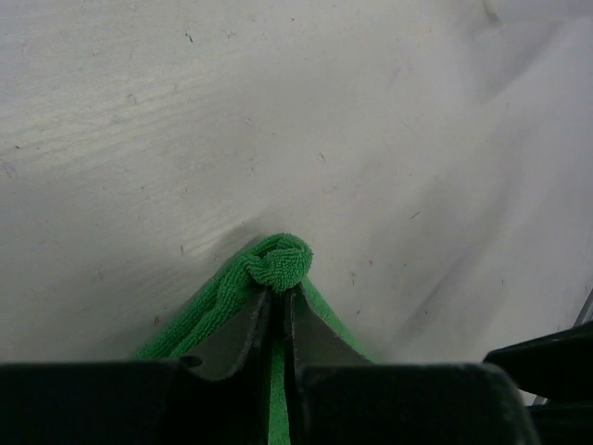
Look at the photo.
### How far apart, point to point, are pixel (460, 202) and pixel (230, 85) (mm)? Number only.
185

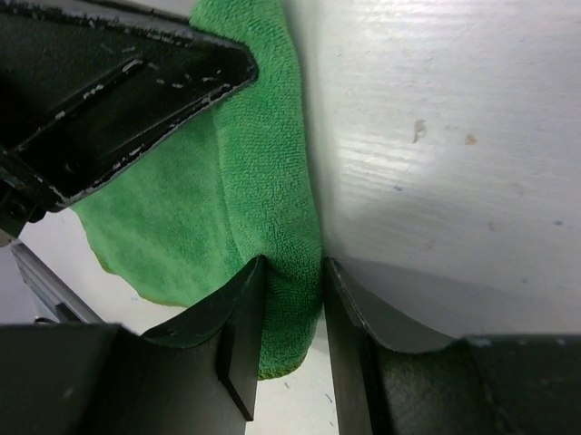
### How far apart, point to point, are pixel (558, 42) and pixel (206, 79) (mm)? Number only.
99

